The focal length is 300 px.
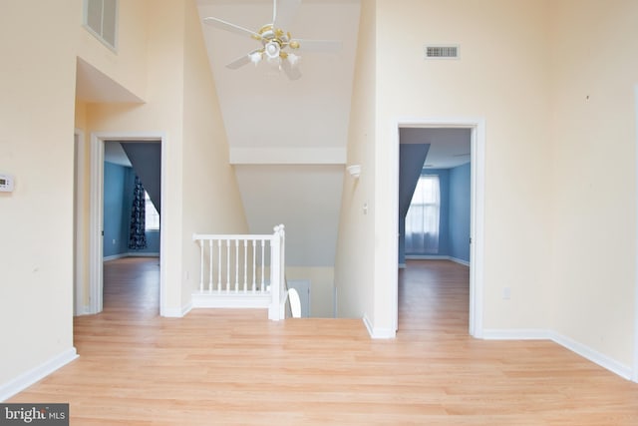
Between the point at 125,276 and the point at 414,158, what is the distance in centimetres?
625

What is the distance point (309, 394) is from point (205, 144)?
335 centimetres

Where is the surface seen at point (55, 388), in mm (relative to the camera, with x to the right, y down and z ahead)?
(-1842, 1226, 2078)

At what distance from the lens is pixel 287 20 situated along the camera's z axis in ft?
7.82

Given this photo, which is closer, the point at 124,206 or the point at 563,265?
the point at 563,265

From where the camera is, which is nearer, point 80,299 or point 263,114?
point 80,299

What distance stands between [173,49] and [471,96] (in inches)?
131

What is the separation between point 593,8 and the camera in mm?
2582

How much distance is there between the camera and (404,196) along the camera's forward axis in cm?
650

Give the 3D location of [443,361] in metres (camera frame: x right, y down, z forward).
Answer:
(1.05, 1.26, 2.52)

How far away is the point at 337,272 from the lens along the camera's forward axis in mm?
6457

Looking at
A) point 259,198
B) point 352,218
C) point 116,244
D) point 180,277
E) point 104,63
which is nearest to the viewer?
point 104,63

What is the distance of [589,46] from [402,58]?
5.22 feet

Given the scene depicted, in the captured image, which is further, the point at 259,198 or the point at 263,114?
the point at 259,198

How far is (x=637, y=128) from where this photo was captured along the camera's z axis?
7.37 feet

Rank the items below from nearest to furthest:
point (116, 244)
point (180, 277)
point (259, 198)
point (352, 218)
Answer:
1. point (180, 277)
2. point (352, 218)
3. point (259, 198)
4. point (116, 244)

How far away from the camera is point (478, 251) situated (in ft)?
9.84

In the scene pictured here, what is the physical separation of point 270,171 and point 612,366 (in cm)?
479

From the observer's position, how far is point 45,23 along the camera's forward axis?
7.24 feet

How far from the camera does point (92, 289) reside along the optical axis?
361 centimetres

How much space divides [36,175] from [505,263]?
4.11 metres

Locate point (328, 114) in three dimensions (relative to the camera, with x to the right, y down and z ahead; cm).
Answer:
(15, -155, 468)

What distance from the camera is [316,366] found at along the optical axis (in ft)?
7.83
